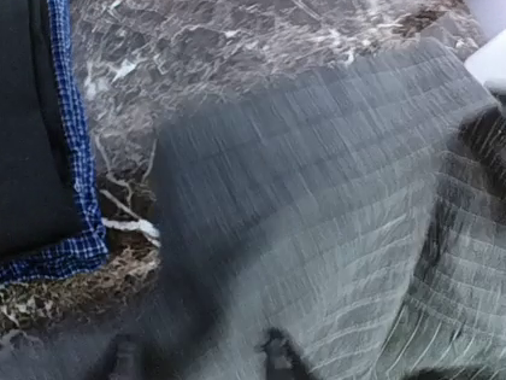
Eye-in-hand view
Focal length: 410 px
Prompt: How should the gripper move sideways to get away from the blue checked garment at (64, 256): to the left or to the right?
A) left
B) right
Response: B) right

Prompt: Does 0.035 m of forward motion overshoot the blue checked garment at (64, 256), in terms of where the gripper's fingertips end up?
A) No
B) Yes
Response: A) No

